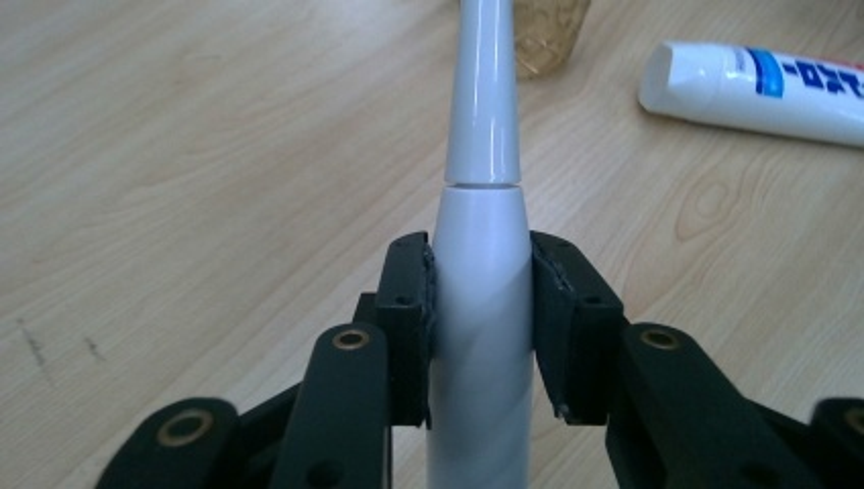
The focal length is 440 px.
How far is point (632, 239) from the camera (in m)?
0.224
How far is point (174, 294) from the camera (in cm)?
21.9
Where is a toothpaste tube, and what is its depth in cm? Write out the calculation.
Pixel: (754, 88)
Edge pixels: (749, 130), (761, 49)
Apparent size = sqrt((761 - 749)^2 + (130 - 49)^2) = 82 px
Physical size: about 4.1 cm
Depth = focal length * physical size / apparent size = 440 * 4.1 / 82 = 22.0 cm
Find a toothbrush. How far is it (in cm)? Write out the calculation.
Pixel: (481, 371)
Edge pixels: (432, 243), (528, 245)
Apparent size = sqrt((528 - 432)^2 + (245 - 243)^2) = 96 px
Physical size: about 2.0 cm
Depth = focal length * physical size / apparent size = 440 * 2.0 / 96 = 9.2 cm
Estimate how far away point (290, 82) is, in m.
0.272
